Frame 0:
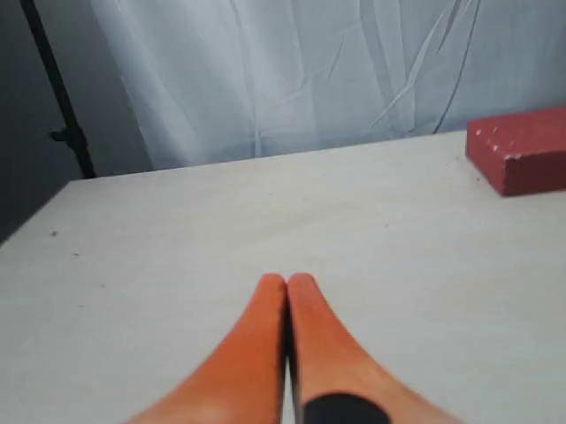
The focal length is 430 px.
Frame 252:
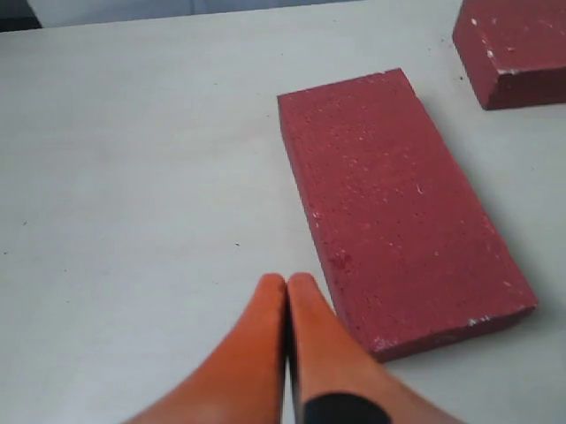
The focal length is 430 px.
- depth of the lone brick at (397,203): 32.5cm.
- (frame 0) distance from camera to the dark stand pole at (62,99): 72.8cm.
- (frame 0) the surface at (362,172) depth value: 60.3cm.
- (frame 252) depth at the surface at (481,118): 43.0cm.
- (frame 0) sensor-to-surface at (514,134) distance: 52.2cm.
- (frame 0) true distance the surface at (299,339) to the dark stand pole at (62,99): 76.4cm.
